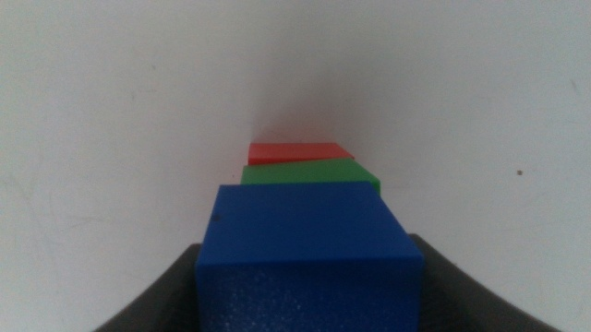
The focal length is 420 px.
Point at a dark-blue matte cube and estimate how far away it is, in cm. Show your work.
Position in the image: (308, 266)
Edges: (199, 257), (421, 257)
Apparent size = 421 - 199 = 222 px
Physical size ~ 5.4 cm
Depth = focal length * physical size / apparent size = 420 * 5.4 / 222 = 10.2 cm
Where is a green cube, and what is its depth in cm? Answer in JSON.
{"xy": [342, 170], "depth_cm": 21.2}
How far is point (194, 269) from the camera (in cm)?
9.7
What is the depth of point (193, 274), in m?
0.10
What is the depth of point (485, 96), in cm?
24.0
